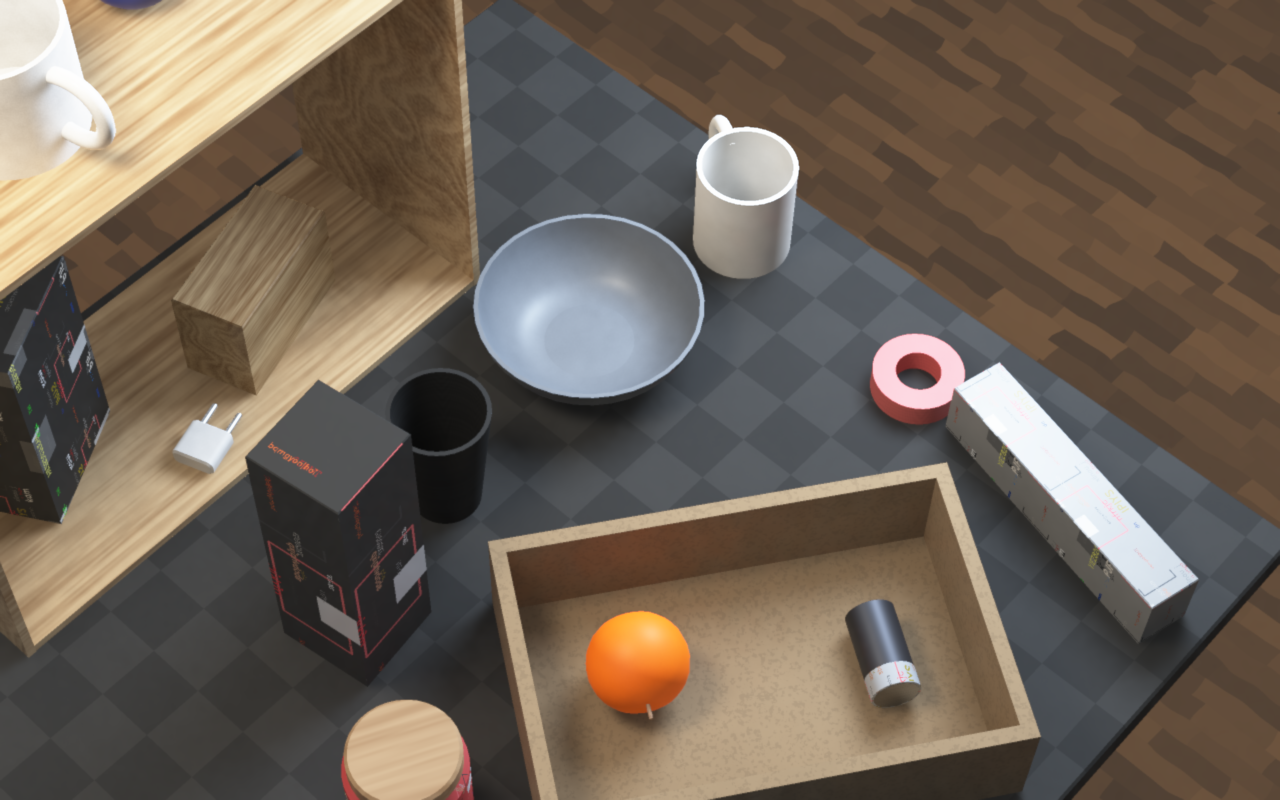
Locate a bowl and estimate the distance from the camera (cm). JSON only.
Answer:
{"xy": [589, 308], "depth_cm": 166.4}

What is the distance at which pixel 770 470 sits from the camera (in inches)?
62.69

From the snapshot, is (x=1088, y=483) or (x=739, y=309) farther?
(x=739, y=309)

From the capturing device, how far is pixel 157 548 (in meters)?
1.549

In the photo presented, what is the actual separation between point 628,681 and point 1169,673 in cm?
35.6

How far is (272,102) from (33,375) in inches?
50.85

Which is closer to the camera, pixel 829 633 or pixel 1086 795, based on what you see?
pixel 829 633

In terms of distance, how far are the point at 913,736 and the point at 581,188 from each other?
0.499 metres

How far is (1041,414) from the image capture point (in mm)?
1565

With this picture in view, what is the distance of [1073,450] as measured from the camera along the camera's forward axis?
1548 mm

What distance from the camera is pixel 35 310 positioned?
4.720 ft

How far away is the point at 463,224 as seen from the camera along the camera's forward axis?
5.345 feet

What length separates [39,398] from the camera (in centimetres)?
146.9

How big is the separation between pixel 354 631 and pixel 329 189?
1.359 ft

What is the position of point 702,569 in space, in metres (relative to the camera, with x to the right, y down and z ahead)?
(0.041, 0.111, 1.534)

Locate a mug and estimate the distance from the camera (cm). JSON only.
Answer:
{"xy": [44, 92], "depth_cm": 126.9}

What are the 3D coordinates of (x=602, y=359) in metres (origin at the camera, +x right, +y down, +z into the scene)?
(-0.026, -0.028, 1.639)

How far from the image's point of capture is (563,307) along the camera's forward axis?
166.4cm

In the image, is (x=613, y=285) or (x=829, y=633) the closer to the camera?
(x=829, y=633)
